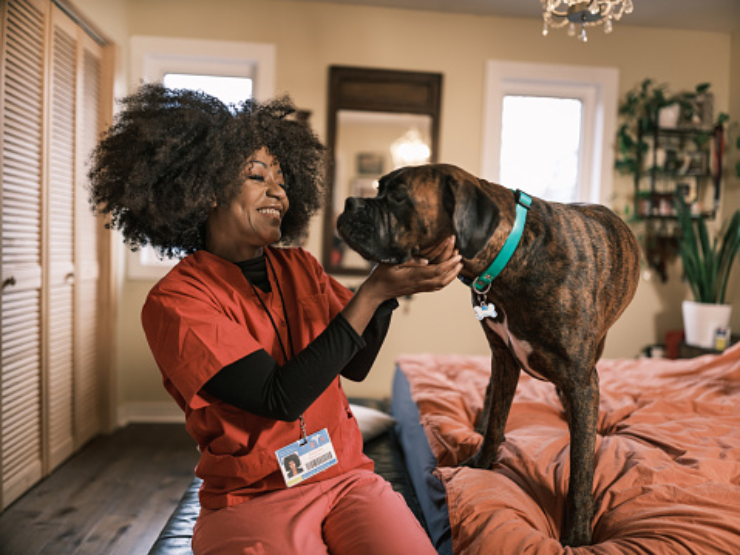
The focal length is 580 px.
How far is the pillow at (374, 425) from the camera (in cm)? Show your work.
Edges: (351, 403), (366, 441)
Real size ≈ 16.2 cm
Size in the image = √((366 - 351)² + (441 - 403)²) = 41 px
Distance from the camera = focal length · real size / size in the image = 580 · 16.2 / 41 = 229.2 cm
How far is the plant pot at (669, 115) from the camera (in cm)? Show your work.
Edges: (669, 104), (669, 128)
Real size ≈ 16.6 cm
Size in the image = 128 - 104 = 24 px
Distance from the camera = focal length · real size / size in the image = 580 · 16.6 / 24 = 401.2 cm
